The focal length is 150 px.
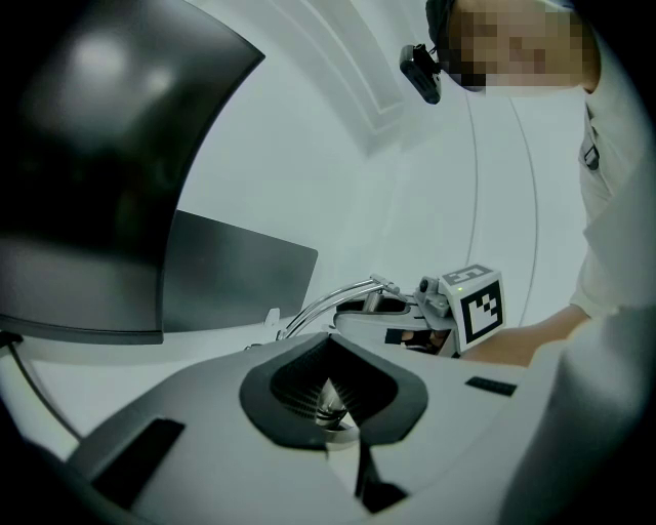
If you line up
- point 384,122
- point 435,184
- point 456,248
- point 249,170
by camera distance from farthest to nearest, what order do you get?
point 384,122 → point 435,184 → point 456,248 → point 249,170

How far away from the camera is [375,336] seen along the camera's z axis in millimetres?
168

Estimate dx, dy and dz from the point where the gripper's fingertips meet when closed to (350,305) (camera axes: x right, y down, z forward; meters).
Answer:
(0.021, 0.007, 0.098)

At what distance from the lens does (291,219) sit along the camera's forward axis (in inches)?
17.70

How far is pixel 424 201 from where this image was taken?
60.9 cm

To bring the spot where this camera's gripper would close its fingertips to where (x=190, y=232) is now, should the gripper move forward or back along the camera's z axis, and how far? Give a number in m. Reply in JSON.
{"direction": "forward", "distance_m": 0.101}

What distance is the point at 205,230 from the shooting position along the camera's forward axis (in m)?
0.23

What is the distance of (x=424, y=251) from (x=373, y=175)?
17.05 inches

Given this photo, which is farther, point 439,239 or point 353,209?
point 353,209

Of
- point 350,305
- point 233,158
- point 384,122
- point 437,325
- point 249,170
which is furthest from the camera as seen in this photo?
point 384,122

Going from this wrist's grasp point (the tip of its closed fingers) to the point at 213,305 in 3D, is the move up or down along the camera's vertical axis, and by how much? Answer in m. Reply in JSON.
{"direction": "down", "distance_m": 0.040}

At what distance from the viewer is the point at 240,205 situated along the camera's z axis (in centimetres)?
32.2

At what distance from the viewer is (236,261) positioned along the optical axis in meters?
0.30

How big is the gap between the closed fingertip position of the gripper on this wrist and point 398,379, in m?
0.06

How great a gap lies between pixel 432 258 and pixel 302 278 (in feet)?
1.73

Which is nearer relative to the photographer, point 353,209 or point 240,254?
point 240,254

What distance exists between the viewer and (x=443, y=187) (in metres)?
0.56

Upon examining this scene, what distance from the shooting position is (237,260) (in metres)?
0.30

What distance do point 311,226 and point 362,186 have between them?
375mm

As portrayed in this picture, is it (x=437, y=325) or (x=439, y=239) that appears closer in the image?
(x=437, y=325)

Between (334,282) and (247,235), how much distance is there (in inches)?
19.75

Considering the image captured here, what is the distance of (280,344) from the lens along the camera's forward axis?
0.09 metres

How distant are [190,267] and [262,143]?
325mm

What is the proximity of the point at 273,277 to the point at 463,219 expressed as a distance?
0.75 meters

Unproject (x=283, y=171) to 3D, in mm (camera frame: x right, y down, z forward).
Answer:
(-124, -246, 380)

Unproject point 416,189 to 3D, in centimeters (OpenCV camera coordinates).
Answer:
(41.3, -34.1, 63.1)

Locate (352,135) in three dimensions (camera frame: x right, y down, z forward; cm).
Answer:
(10.0, -53.7, 55.0)
